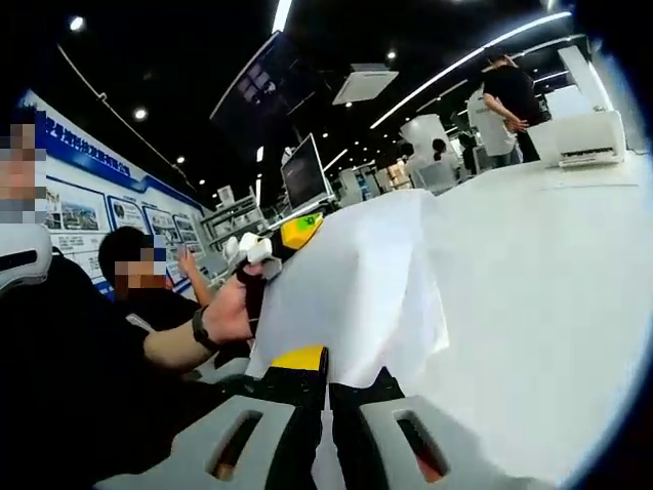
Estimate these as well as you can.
In this image, the depth of pixel [239, 140] is roughly 0.88m.
From the lens, pixel [146, 217] is about 1.89m away.
Between pixel [426, 140] and pixel [453, 198], the distance is 5.95m.
The straight-line distance between pixel [146, 217] and pixel [162, 230] is 0.42m.
